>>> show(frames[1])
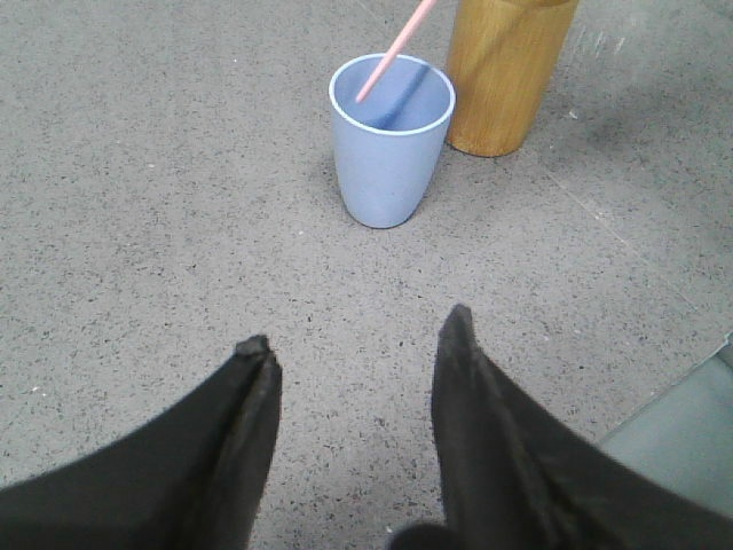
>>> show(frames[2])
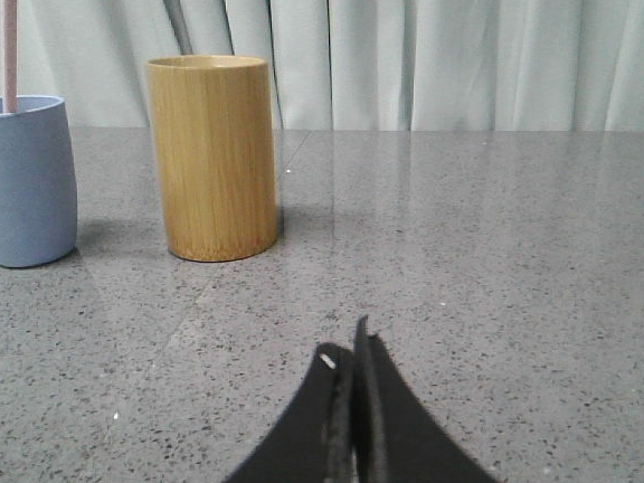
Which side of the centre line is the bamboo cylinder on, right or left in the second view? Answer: Left.
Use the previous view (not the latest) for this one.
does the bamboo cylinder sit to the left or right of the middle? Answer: Right.
